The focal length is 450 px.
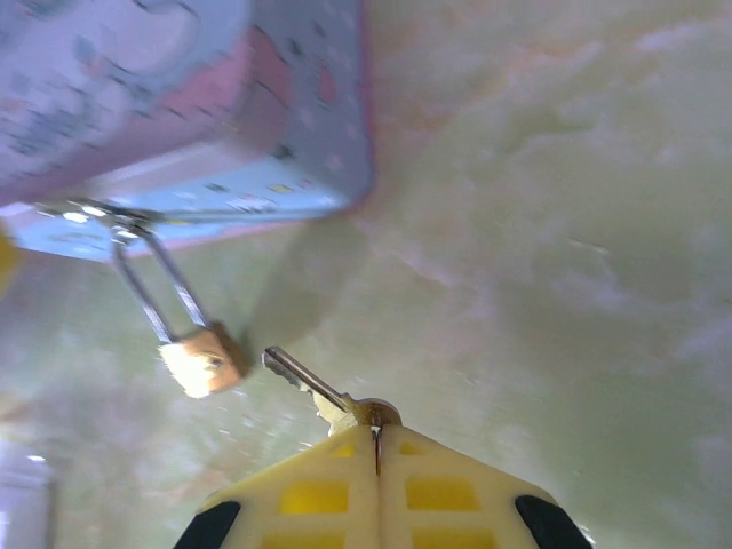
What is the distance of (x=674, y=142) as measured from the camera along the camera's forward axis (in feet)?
0.423

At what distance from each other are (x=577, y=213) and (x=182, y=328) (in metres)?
0.171

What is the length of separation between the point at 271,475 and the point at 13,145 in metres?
0.151

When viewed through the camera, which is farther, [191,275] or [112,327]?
[112,327]

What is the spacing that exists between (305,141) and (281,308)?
0.076 metres

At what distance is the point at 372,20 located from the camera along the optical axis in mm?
182

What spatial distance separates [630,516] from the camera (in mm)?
121

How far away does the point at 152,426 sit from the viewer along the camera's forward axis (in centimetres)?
20.6

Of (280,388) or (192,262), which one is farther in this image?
(192,262)

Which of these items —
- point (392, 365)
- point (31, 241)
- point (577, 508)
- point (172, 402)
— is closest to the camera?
point (577, 508)

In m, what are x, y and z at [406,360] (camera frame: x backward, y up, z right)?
(-0.156, -0.030, 0.013)

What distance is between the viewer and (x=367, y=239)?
169 mm

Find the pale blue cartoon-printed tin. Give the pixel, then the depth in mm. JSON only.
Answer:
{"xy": [173, 103], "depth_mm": 115}

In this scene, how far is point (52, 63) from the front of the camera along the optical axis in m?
0.145

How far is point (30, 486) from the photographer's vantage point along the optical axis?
9.17 inches

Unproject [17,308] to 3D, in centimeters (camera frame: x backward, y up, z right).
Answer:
(-26.9, -2.0, -21.5)

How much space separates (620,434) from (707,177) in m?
0.076

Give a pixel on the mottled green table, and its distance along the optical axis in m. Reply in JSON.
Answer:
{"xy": [549, 229], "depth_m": 0.141}

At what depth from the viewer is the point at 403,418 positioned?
0.504ft
